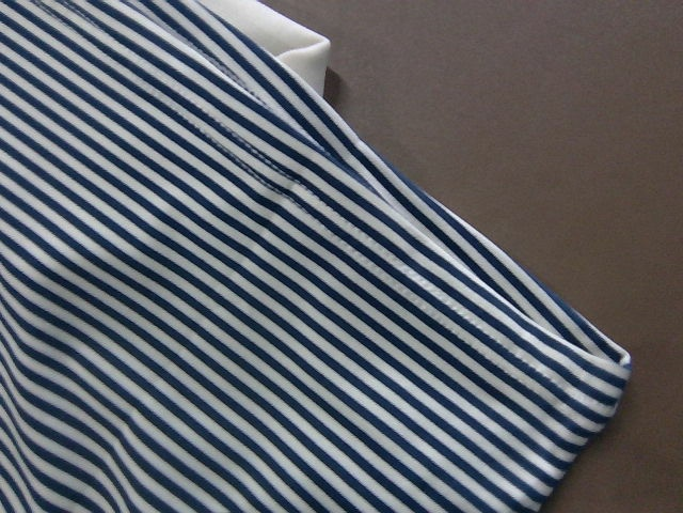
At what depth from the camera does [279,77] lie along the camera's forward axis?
174 mm

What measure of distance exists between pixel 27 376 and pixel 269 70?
133mm

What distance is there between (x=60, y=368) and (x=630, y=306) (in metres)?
0.193

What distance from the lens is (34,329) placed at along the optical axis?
166mm

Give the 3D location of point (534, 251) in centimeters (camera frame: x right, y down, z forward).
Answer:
(6.5, -0.1, 16.9)

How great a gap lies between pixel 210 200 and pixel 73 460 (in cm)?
9.8

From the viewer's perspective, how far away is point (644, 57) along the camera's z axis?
174 millimetres

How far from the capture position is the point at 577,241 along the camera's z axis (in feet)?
0.552

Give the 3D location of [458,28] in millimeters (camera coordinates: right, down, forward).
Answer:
(42, -82, 179)

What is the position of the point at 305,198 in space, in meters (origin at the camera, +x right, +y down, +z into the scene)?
(-0.013, -0.019, 0.168)

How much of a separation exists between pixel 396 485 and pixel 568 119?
0.136m

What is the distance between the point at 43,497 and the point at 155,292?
0.246 ft

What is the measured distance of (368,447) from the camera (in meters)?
0.157

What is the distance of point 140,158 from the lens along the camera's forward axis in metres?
0.174

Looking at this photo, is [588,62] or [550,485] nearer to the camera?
[550,485]

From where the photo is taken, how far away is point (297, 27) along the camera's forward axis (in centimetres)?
18.1

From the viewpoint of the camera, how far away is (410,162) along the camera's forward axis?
0.174m

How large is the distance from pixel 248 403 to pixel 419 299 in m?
0.066

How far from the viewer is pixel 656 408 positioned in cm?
16.0
